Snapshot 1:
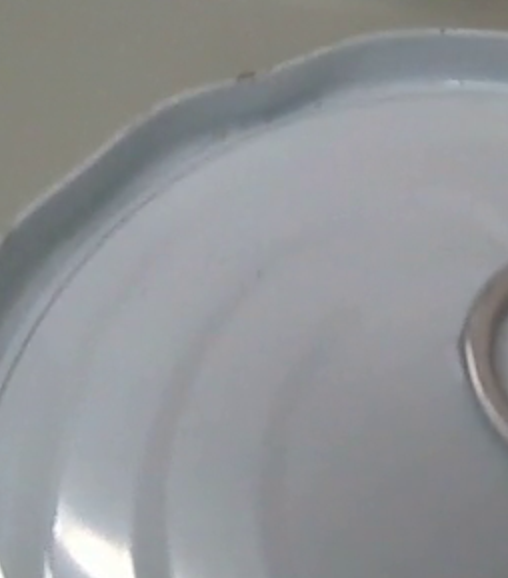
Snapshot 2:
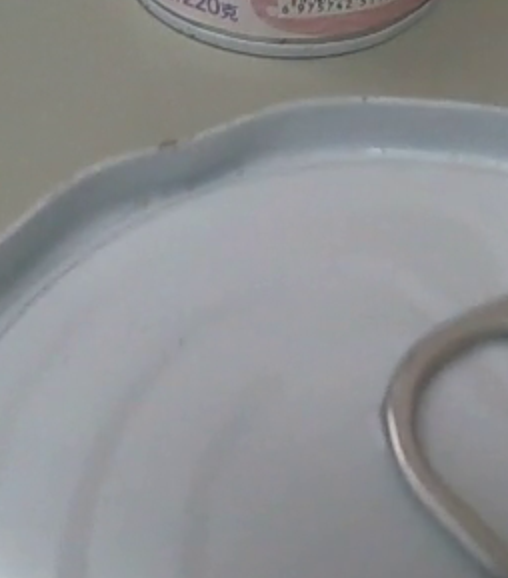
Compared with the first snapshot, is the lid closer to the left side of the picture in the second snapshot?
yes
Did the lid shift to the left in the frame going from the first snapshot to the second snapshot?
yes
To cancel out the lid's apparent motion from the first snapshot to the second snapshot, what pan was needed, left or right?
left
